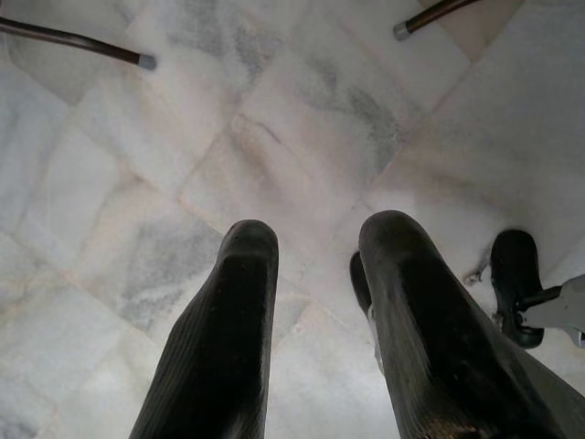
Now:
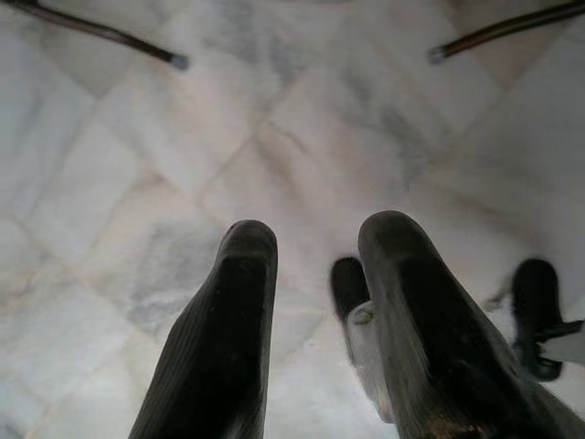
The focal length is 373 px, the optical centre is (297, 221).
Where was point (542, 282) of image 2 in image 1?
[520, 251]
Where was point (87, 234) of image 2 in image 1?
[75, 239]
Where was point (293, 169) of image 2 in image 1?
[267, 159]
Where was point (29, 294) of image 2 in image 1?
[27, 300]
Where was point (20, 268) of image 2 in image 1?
[15, 276]
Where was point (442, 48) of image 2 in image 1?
[406, 24]
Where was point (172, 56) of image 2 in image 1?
[139, 56]
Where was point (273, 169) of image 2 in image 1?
[248, 161]
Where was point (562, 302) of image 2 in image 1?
[541, 269]
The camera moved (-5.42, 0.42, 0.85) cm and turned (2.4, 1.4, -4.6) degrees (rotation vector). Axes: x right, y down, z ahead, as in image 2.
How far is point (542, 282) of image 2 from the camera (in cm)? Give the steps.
Same point in image 1: (520, 251)
Lens distortion: small
Without the rotation = (520, 251) rotated by (-2.4, -1.4, 4.6) degrees = (505, 284)
Shift in x = 505 - 542 = -37 px
Pixels from centre = 505 - 297 = 208 px
Depth = (focal length × move right - pixels from centre × move ahead) / shift = (373 × (-5.42) - 208 × 0.85) / (-37) = (-2021.66 - 176.8) / (-37) = -2198.46 / (-37) = 59.4 cm
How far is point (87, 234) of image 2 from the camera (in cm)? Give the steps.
Same point in image 1: (75, 239)
Lens distortion: small
Without the rotation = (75, 239) rotated by (-2.4, -1.4, 4.6) degrees = (61, 237)
Shift in x = 61 - 87 = -26 px
Pixels from centre = 61 - 297 = -236 px
Depth = (focal length × move right - pixels from centre × move ahead) / shift = (373 × (-5.42) - (-236) × 0.85) / (-26) = (-2021.66 - (-200.6)) / (-26) = -1821.06 / (-26) = 70.0 cm
